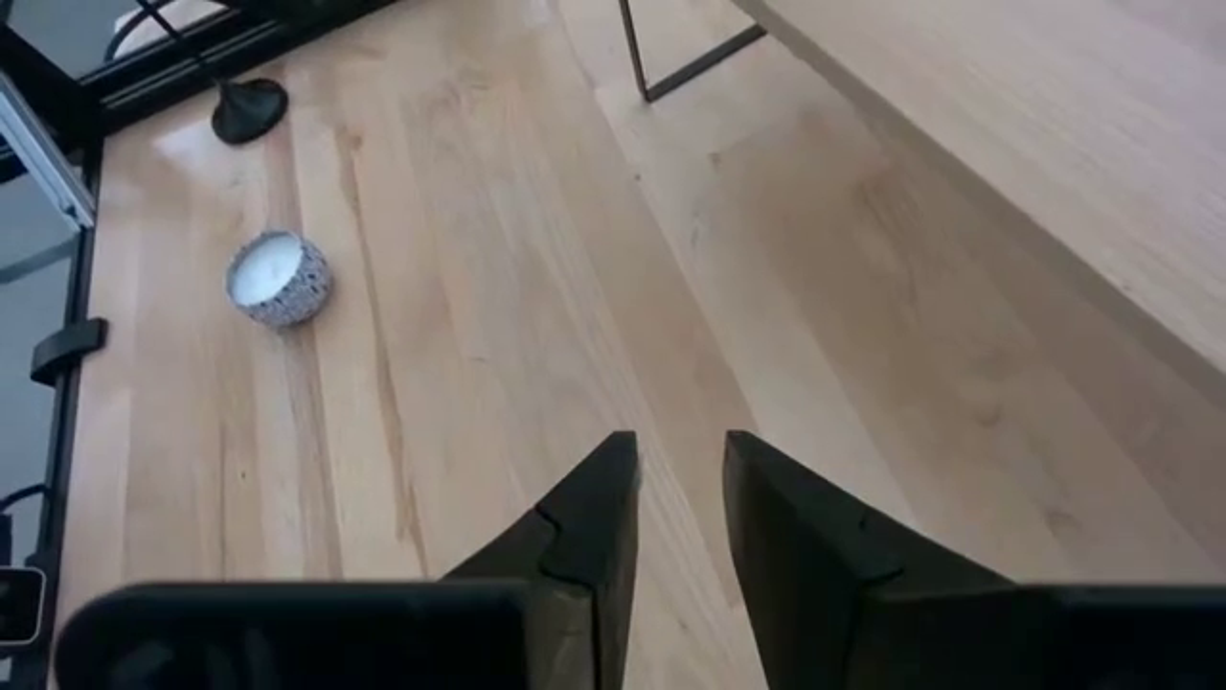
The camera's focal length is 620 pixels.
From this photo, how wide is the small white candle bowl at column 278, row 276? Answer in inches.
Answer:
2.7in.
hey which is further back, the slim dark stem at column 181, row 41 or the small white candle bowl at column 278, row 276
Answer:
The slim dark stem.
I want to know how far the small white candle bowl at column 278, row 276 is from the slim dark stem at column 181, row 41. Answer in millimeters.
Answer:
303mm.
